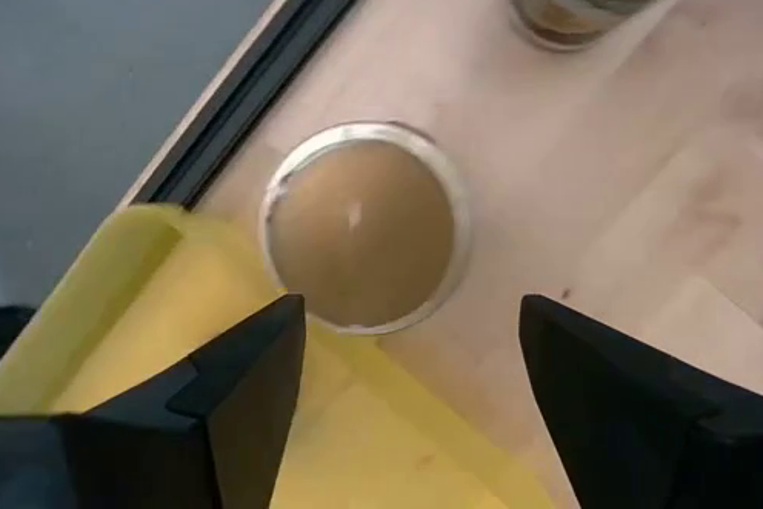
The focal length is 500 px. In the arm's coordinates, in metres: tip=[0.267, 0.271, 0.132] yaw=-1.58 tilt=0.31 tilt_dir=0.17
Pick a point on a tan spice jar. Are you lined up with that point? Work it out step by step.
Tan spice jar: pixel (362, 225)
Where the gripper would land: (408, 303)
Error right in the image ≈ -0.012 m
Error up in the image ≈ 0.021 m
Image right, in the arm's axes = (cos(yaw), sin(yaw)) = (cos(-1.58), sin(-1.58)) = (-0.009, -1.000)
Image up, in the arm's axes = (-sin(yaw), cos(yaw)) = (1.000, -0.009)
Move = error right * image right + error up * image up = -0.012 * (-0.009, -1.000) + 0.021 * (1.000, -0.009) = (0.021, 0.012) m
New position = tip + move = (0.267, 0.271) + (0.021, 0.012) = (0.288, 0.283) m
Distance to move = sqrt(0.021^2 + 0.012^2) = 0.024 m
Lined up (within 0.02 m)? 0.024 >= 0.02, so no
